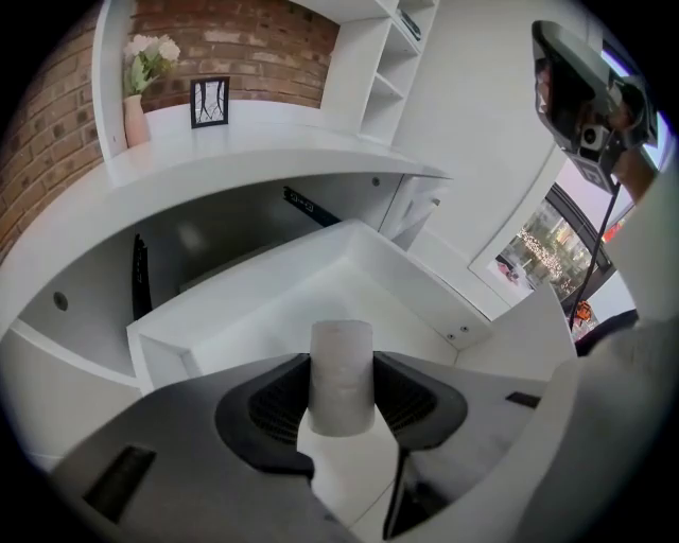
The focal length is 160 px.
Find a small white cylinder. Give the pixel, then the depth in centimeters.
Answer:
(341, 365), 9.2 centimeters

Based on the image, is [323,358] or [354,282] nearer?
[323,358]

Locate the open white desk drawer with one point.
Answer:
(424, 288)

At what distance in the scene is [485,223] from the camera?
2.372 ft

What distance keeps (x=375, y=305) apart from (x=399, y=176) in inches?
8.24

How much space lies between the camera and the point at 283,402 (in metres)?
0.074

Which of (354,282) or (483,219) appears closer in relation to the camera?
(354,282)

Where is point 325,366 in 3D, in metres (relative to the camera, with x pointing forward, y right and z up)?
(0.094, -0.010, -0.062)

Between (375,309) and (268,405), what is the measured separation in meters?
0.211

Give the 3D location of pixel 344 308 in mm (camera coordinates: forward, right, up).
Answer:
(242, 6, -59)

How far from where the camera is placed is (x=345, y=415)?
81 millimetres

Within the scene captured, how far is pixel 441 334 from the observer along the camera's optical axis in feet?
0.785

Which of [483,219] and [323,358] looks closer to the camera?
[323,358]

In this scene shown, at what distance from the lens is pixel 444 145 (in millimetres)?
688

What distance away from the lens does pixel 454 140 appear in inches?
25.34

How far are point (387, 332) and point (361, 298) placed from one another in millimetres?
68

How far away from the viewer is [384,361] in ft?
0.296

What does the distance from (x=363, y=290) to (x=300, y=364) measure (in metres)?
0.191

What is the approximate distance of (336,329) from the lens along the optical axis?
0.322ft
